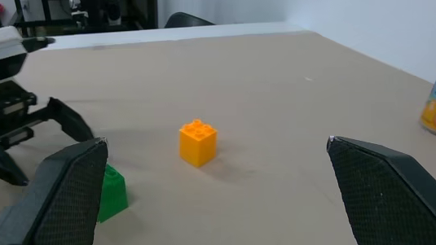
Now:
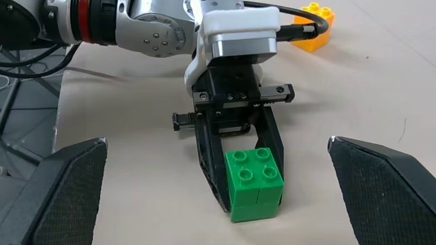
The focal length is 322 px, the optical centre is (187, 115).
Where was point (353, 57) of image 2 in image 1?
[237, 171]
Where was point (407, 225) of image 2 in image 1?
on the gripper
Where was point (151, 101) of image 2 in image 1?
hidden
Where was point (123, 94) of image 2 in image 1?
hidden
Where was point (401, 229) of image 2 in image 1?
on the gripper
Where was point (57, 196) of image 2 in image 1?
on the gripper
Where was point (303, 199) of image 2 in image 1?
out of view
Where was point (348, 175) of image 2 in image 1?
on the gripper
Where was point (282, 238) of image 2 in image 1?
out of view
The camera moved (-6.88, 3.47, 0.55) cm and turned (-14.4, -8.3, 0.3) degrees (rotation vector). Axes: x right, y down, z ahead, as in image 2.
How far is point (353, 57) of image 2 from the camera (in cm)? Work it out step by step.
In image 1: (237, 171)
Lens distortion: small
Corrected for the turn = (237, 171) rotated by (14.4, 8.3, -0.3) degrees = (286, 89)
Shift in x = 286 - 353 = -67 px
Pixels from centre = 286 - 187 = 99 px
Depth = (focal length * move right - pixels from centre * move ahead) / shift = (322 * (-6.88) - 99 * 0.55) / (-67) = (-2215.36 - 54.45) / (-67) = -2269.81 / (-67) = 33.9 cm
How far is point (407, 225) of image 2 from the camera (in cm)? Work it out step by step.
In image 1: it moves with the camera, so can't triangulate
Depth by eye ~ 6.7 cm
